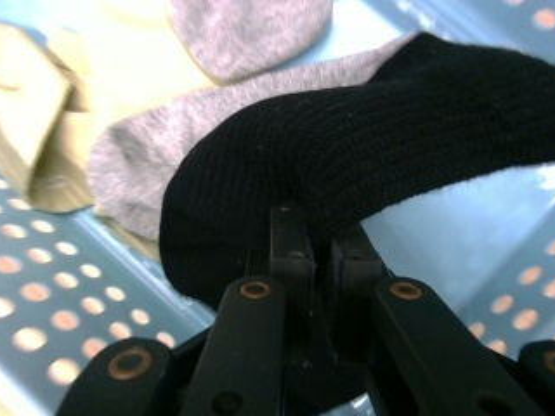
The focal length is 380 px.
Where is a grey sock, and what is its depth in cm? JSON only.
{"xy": [243, 35], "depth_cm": 16.2}
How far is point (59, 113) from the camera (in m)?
0.17
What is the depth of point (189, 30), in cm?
16.5
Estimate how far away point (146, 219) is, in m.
0.16
